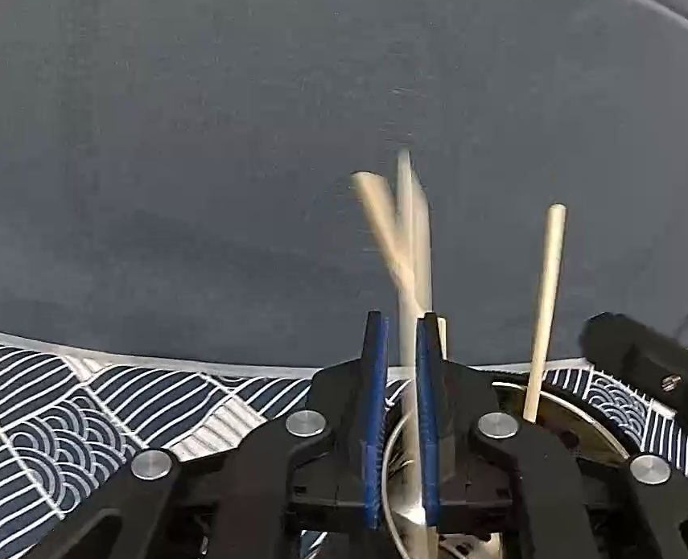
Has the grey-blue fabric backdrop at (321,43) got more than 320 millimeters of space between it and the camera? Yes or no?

No

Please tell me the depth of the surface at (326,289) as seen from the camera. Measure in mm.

Its depth is about 317 millimeters.

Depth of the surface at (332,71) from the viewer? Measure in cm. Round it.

The camera is 23 centimeters from the surface at (332,71).

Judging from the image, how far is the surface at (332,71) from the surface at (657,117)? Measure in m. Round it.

It's about 0.22 meters.

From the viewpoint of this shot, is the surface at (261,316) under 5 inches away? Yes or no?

No

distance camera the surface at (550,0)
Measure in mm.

The depth is 214 millimeters.

